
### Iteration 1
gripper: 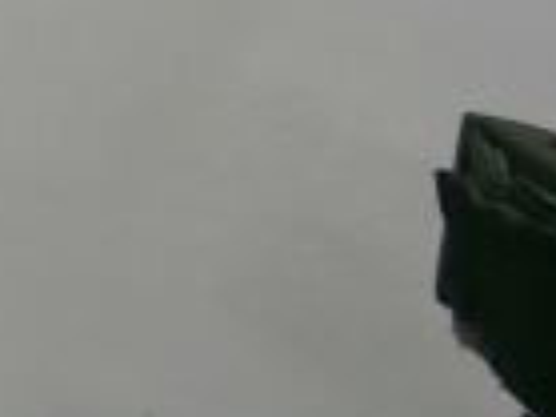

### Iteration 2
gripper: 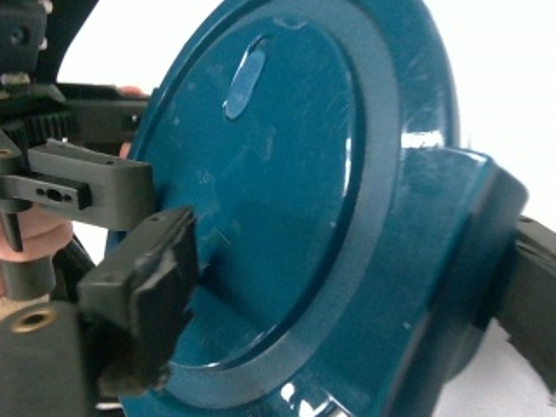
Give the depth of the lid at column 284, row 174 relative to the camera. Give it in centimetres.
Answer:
8.2
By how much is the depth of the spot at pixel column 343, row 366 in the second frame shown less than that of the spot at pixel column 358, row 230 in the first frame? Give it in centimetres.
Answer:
13.9
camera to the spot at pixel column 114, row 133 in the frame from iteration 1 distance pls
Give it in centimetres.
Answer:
20.4
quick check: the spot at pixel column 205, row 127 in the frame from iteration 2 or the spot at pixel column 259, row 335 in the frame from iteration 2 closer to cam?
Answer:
spot at pixel column 259, row 335 in the frame from iteration 2
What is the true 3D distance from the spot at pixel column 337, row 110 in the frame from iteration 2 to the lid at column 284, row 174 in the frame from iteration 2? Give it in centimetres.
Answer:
1.8
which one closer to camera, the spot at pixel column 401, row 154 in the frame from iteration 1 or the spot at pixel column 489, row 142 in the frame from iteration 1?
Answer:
spot at pixel column 489, row 142 in the frame from iteration 1
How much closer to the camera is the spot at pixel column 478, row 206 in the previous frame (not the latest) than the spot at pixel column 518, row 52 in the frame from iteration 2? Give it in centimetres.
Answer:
3.0
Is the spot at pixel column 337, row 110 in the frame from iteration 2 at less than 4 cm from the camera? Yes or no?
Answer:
no
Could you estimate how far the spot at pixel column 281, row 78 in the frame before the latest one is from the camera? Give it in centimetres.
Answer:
21.4
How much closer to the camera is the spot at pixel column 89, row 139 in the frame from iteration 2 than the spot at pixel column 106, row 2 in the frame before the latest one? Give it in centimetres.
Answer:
2.9
